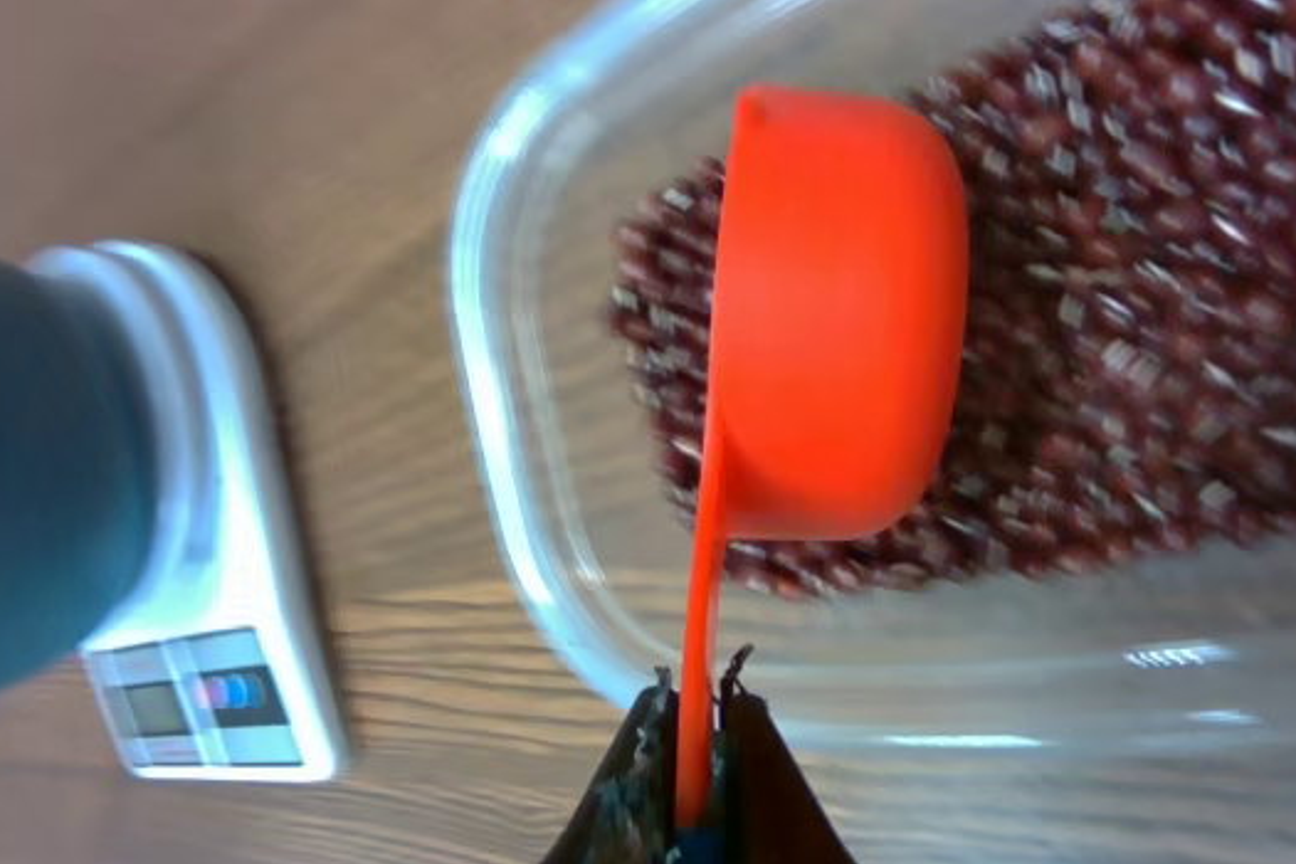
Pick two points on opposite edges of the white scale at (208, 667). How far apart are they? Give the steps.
Real size: about 21.7 cm
Edge pixels: (108, 242), (233, 778)
Size in pixels = sqrt((233 - 108)^2 + (778 - 242)^2) = 550 px
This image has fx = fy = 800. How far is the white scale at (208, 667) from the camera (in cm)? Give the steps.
Depth = focal length * real size / size in pixels = 800 * 21.7 / 550 = 31.6 cm
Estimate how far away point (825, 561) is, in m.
0.16
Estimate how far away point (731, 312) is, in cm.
9.1
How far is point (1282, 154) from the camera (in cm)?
11.6
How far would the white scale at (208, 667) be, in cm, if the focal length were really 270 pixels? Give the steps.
Depth = focal length * real size / size in pixels = 270 * 21.7 / 550 = 10.7 cm
